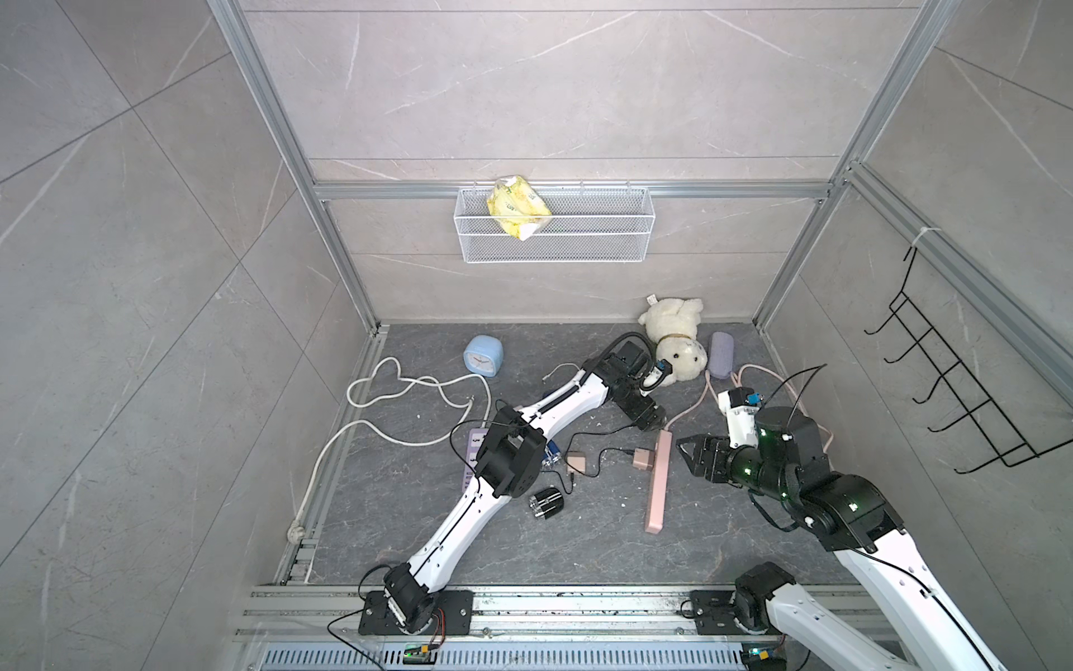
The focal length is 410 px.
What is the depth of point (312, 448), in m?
0.985
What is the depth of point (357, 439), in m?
0.992
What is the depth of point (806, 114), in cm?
83.6
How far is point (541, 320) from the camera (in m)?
1.252
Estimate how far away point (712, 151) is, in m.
0.888
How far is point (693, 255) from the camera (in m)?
1.092
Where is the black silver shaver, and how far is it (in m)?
(548, 502), 0.855 m
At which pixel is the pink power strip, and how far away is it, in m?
(663, 477), 0.885 m
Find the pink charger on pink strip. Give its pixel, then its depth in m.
(641, 461), 0.926 m
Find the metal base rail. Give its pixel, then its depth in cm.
(276, 630), 73.8 cm
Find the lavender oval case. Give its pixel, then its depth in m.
(721, 342), 1.150 m
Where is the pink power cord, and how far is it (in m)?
(754, 365), 1.105 m
